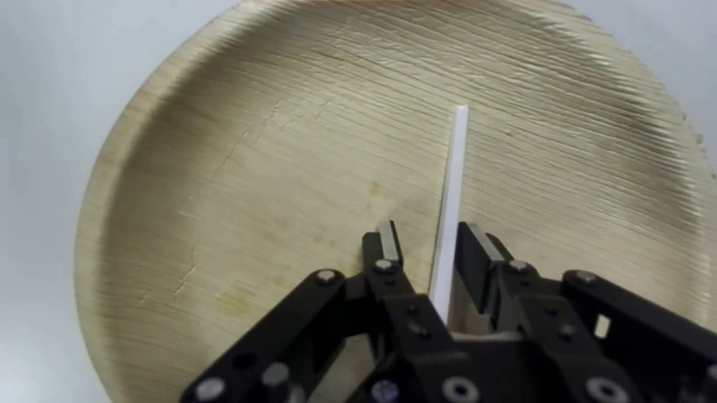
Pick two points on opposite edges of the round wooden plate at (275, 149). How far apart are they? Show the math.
Actual size ≈ 23.0 cm
Opposite edges: (80, 217), (694, 135)
Size in pixels = √((694 − 80)² + (217 − 135)²) = 619 px
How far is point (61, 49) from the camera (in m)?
0.172
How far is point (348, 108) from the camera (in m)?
0.168
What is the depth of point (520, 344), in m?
0.100
